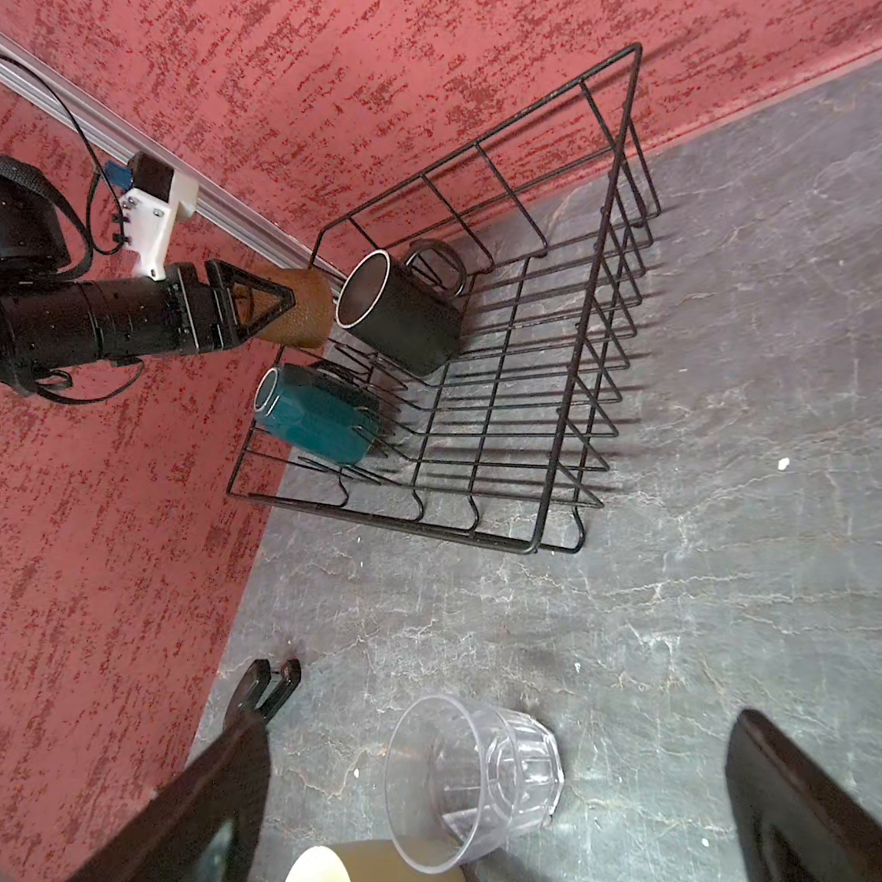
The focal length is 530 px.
(1) From the tips of the fingers, how far is it to the dish rack located at (486,453), in centimeters? Roughly is fine. Answer in JSON.
Solution: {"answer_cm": 41}
(2) fingers to the black mug located at (397,313) how far
Report lengths in centimeters. Roughly is fine. Answer in JSON.
Solution: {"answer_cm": 44}
